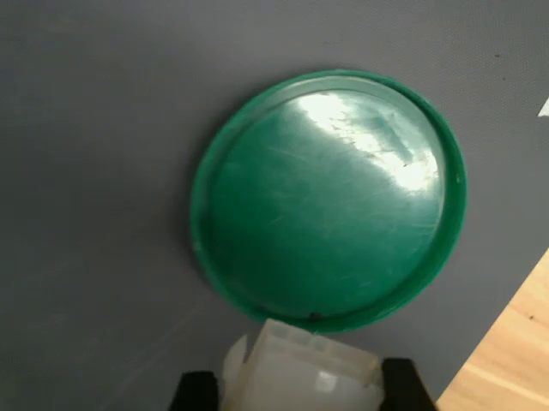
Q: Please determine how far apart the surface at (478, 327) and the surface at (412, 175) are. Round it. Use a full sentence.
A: The actual distance between the surface at (478, 327) and the surface at (412, 175) is close to 7 cm.
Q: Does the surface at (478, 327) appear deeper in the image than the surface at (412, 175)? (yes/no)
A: Yes.
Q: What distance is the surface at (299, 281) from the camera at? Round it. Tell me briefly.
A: The camera depth at the surface at (299, 281) is 18 cm.
